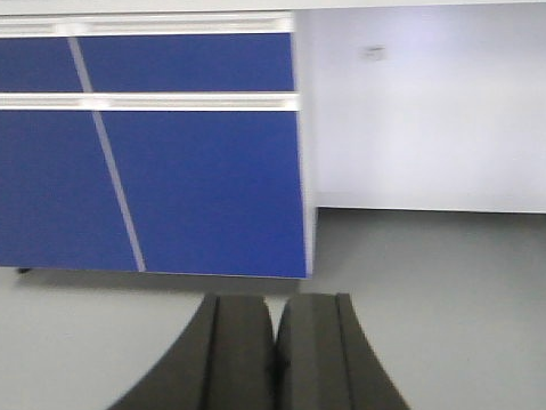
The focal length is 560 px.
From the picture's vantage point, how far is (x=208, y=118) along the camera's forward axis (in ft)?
3.343

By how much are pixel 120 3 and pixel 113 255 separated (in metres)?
0.533

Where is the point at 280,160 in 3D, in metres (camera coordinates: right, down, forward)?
(0.015, -0.085, 1.064)

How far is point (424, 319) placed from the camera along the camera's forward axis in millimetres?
1288

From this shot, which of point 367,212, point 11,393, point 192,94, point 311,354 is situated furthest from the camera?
point 367,212

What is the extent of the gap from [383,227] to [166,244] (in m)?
0.622

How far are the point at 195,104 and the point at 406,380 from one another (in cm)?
68.9

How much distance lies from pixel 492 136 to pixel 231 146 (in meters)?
0.650

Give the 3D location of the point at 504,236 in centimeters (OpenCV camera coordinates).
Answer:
(60.4, 8.3, 146.9)

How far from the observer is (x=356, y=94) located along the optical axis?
1.308 m

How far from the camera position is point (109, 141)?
1.076 metres

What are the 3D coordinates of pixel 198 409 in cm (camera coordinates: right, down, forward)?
(-1.1, 3.0, 8.3)

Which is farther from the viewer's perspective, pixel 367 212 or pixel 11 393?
pixel 367 212

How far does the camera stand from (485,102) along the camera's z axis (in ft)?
4.161

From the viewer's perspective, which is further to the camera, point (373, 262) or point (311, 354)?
point (373, 262)

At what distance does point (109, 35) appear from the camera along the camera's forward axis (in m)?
0.962

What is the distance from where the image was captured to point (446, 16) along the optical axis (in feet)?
3.792

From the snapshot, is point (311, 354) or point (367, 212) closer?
point (311, 354)

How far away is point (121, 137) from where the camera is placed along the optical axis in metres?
1.066

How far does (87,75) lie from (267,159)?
35.6 centimetres

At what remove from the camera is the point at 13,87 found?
103.9 centimetres

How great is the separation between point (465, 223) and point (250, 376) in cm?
152.9

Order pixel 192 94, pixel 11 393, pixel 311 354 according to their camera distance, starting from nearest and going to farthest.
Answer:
pixel 311 354, pixel 192 94, pixel 11 393
